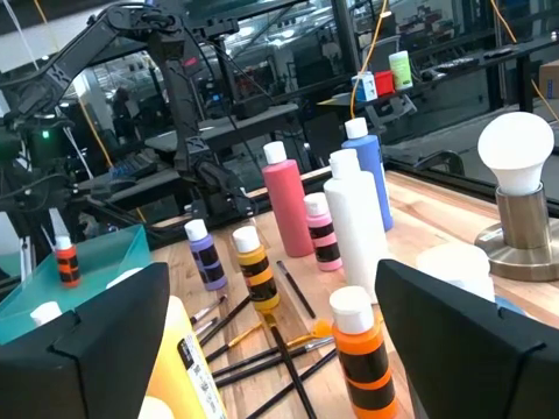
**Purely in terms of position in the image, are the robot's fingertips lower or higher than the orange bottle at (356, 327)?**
higher

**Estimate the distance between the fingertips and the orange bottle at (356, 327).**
163 millimeters

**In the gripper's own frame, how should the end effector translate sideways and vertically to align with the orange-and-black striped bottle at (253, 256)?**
2 millimeters left; 139 millimeters down

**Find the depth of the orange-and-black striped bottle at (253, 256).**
418 millimeters

